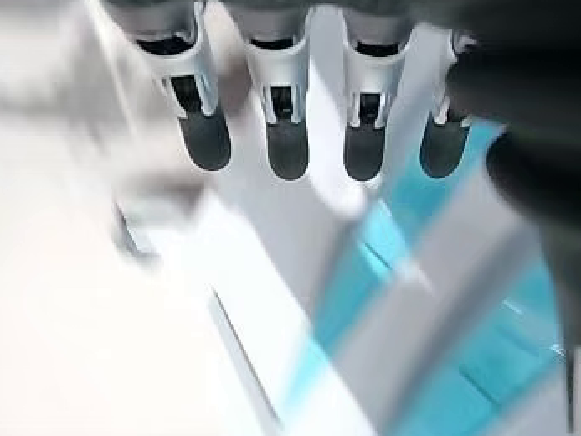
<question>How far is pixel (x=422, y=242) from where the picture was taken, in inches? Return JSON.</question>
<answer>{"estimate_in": 11.1}</answer>
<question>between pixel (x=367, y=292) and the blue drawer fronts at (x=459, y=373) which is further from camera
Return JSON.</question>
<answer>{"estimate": "pixel (x=367, y=292)"}</answer>
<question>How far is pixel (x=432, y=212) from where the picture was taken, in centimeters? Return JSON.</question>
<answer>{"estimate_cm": 28.0}</answer>
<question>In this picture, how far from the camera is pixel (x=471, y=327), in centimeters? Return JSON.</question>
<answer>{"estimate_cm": 24.5}</answer>
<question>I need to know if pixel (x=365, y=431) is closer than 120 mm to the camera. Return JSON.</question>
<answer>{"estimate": false}</answer>
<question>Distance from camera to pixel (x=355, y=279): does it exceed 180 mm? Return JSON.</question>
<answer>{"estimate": true}</answer>
